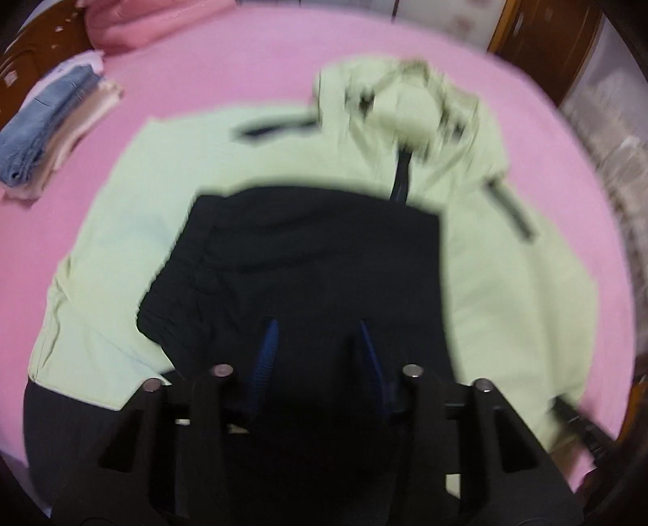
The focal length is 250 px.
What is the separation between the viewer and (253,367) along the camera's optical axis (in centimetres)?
7.7

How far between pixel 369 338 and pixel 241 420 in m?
0.062

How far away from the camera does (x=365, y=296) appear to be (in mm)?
157

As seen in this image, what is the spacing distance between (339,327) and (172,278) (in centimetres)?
12.1

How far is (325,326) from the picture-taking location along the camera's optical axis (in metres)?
0.147

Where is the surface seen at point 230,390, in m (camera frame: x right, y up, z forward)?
(-0.029, -0.042, 0.068)

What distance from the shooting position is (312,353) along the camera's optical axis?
0.458 ft

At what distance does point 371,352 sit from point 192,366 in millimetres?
112

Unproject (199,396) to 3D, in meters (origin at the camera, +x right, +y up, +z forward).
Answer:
(-0.036, -0.040, 0.059)

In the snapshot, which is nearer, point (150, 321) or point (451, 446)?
point (451, 446)

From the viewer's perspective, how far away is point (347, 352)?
13.9 centimetres

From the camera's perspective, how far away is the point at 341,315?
0.494 ft

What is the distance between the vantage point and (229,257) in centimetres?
16.4

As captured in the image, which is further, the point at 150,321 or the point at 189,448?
the point at 150,321

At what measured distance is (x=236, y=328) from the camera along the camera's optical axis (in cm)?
14.5

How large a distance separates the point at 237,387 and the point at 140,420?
1.40 inches

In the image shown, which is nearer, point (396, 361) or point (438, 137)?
point (396, 361)
